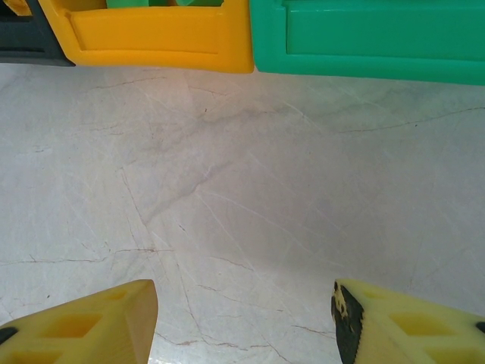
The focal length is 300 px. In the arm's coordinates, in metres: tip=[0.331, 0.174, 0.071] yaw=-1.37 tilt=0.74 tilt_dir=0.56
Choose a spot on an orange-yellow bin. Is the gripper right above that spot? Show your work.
Orange-yellow bin: pixel (186, 37)
Spot straight below the gripper: (280, 278)
Gap right in the picture ≈ -0.032 m
Gap up in the picture ≈ 0.114 m
Picture right, in the arm's axes = (cos(yaw), sin(yaw)) = (cos(-1.37), sin(-1.37)) = (0.199, -0.980)
Picture up, in the arm's axes = (-sin(yaw), cos(yaw)) = (0.980, 0.199)
Move = gap right × picture right + gap up × picture up = -0.032 × (0.199, -0.980) + 0.114 × (0.980, 0.199) = (0.105, 0.054) m
Target = tip + move = (0.331, 0.174) + (0.105, 0.054) = (0.436, 0.228) m
Distance to move = √(0.105² + 0.054²) = 0.118 m
Lined up (within 0.02 m)? 0.118 ≥ 0.02, so no
